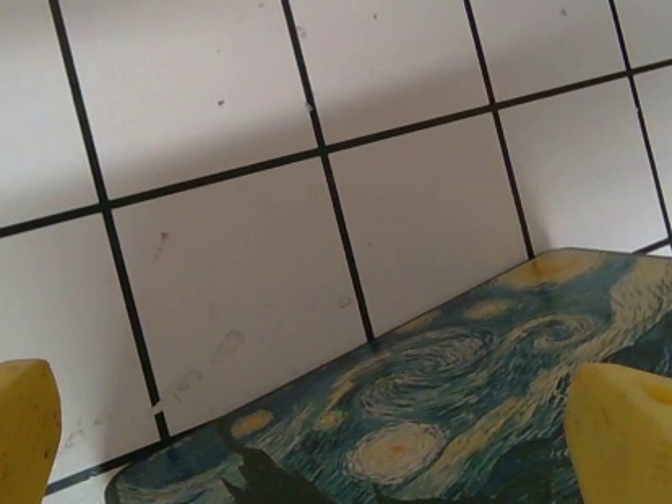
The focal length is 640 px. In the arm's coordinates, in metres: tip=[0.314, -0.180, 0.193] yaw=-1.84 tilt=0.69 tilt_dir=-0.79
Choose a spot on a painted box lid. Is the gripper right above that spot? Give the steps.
Painted box lid: pixel (469, 417)
Spot straight below the gripper: (138, 296)
Gap right in the picture ≈ 0.091 m
Gap up in the picture ≈ -0.034 m
Picture right, in the arm's axes = (cos(yaw), sin(yaw)) = (cos(-1.84), sin(-1.84)) = (-0.266, -0.964)
Picture up, in the arm's axes = (-sin(yaw), cos(yaw)) = (0.964, -0.266)
Move = gap right · picture right + gap up · picture up = 0.091 · (-0.266, -0.964) + (-0.034) · (0.964, -0.266) = (-0.057, -0.079) m
Target = tip + move = (0.314, -0.180) + (-0.057, -0.079) = (0.257, -0.259) m
Distance to move = √((-0.057)² + (-0.079)²) = 0.097 m
Lined up (within 0.02 m)? 0.097 ≥ 0.02, so no
